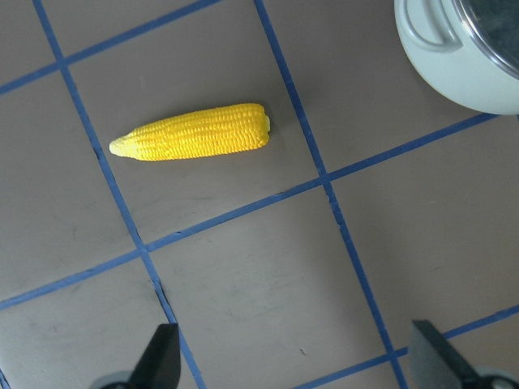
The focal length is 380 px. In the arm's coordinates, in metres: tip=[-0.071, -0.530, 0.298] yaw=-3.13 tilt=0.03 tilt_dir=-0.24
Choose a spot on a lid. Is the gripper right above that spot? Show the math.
Lid: pixel (496, 44)
Going straight down, the gripper lands at: (280, 219)
Error right in the image ≈ 0.173 m
Error up in the image ≈ 0.162 m
Image right, in the arm's axes = (cos(yaw), sin(yaw)) = (cos(-3.13), sin(-3.13)) = (-1.000, -0.012)
Image up, in the arm's axes = (-sin(yaw), cos(yaw)) = (0.012, -1.000)
Move = error right × image right + error up × image up = 0.173 × (-1.000, -0.012) + 0.162 × (0.012, -1.000) = (-0.171, -0.164) m
Target = tip + move = (-0.071, -0.530) + (-0.171, -0.164) = (-0.242, -0.694) m
Length of the move = √((-0.171)² + (-0.164)²) = 0.237 m
Lined up (within 0.02 m)? 0.237 ≥ 0.02, so no
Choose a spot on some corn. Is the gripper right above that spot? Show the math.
Corn: pixel (233, 129)
Going straight down, the gripper lands at: (280, 219)
Error right in the image ≈ -0.049 m
Error up in the image ≈ 0.105 m
Image right, in the arm's axes = (cos(yaw), sin(yaw)) = (cos(-3.13), sin(-3.13)) = (-1.000, -0.012)
Image up, in the arm's axes = (-sin(yaw), cos(yaw)) = (0.012, -1.000)
Move = error right × image right + error up × image up = -0.049 × (-1.000, -0.012) + 0.105 × (0.012, -1.000) = (0.050, -0.104) m
Target = tip + move = (-0.071, -0.530) + (0.050, -0.104) = (-0.021, -0.634) m
Length of the move = √(0.050² + (-0.104)²) = 0.115 m
Lined up (within 0.02 m)? 0.115 ≥ 0.02, so no
